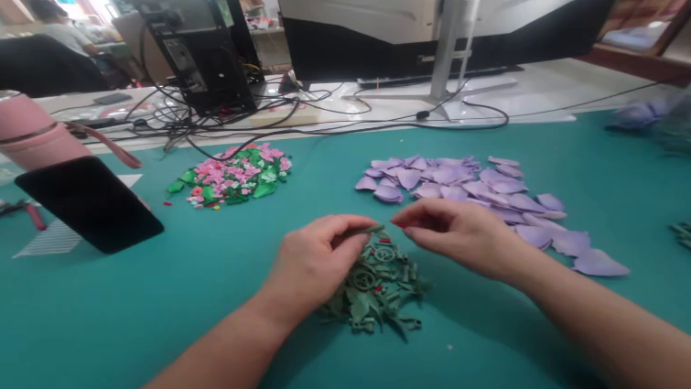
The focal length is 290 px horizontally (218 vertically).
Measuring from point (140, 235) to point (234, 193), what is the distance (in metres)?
0.147

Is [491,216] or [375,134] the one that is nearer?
[491,216]

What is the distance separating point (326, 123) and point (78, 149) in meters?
0.454

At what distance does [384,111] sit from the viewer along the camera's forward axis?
2.215 ft

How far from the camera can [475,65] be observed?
2.773 feet

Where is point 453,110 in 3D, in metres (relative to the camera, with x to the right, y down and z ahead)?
(0.247, -0.256, 0.645)

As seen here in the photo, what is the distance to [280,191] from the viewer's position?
1.537 feet

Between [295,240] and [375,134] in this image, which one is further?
[375,134]

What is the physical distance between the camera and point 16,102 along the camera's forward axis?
270mm

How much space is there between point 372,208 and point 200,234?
25.3 cm

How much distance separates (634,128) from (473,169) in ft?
1.102

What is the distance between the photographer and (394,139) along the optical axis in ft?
1.913

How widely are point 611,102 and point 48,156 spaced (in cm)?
96.1

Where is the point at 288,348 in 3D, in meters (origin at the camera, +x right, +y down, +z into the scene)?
(-0.054, 0.187, 0.288)

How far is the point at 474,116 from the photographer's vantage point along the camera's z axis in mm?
647

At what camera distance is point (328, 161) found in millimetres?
530

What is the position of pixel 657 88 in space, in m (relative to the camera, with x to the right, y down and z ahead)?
(0.604, -0.274, 0.558)

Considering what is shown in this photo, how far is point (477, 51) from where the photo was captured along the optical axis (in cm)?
79.3

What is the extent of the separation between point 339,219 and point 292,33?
0.630 meters

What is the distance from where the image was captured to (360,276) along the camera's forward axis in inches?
13.05
